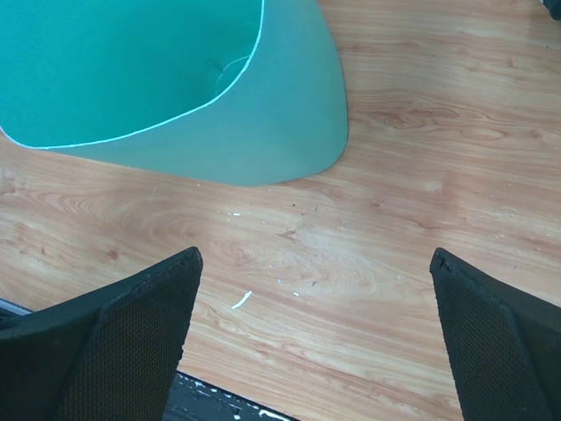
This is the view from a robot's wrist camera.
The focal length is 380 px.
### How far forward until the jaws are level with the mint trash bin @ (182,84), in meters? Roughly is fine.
~0.31 m

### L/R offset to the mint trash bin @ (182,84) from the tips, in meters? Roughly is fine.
left 0.17 m

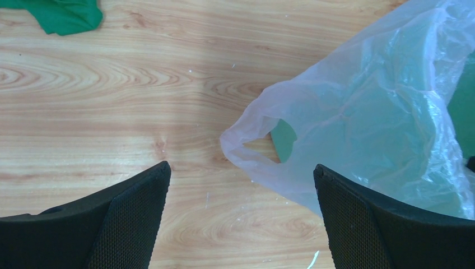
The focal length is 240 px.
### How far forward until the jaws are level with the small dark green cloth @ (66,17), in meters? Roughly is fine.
~0.22 m

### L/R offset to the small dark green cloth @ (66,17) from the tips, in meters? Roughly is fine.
left 0.22 m

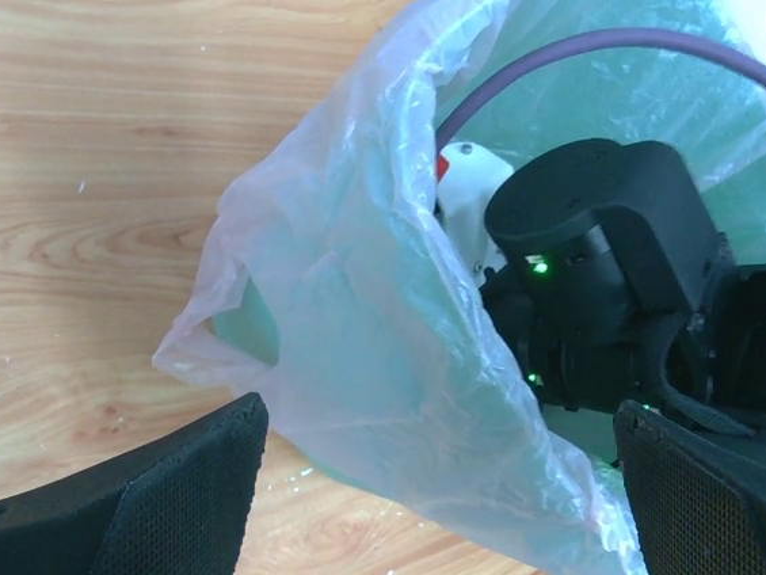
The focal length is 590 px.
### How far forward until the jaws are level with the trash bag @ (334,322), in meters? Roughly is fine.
~0.04 m

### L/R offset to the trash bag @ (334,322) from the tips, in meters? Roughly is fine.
left 0.03 m

